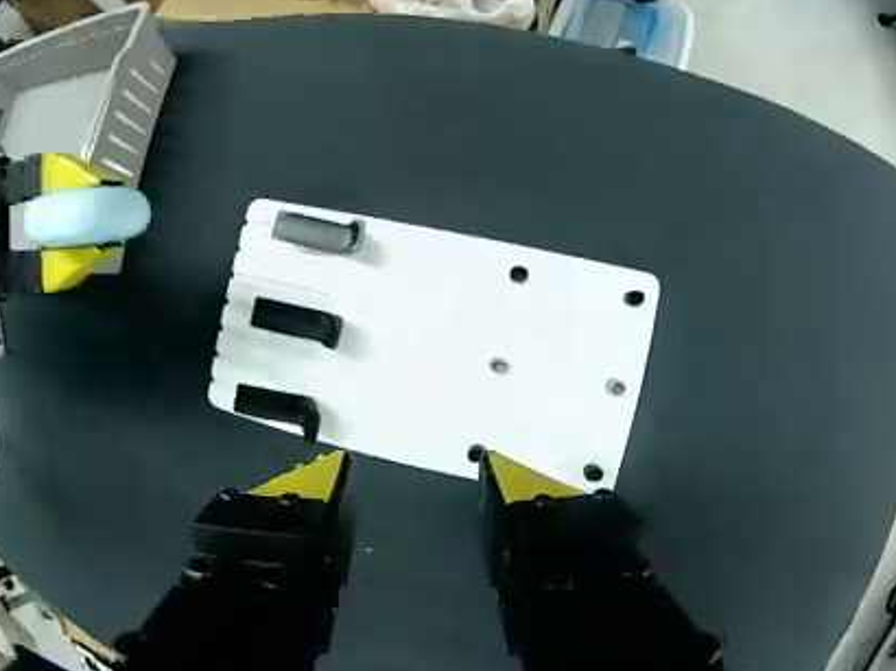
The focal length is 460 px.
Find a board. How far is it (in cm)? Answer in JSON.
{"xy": [442, 344], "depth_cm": 29.8}
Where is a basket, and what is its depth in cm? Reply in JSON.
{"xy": [73, 95], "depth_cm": 38.7}
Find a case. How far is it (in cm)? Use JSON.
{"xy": [90, 217], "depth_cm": 14.5}
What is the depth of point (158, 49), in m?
0.331
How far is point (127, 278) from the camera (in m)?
0.345
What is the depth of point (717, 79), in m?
1.063
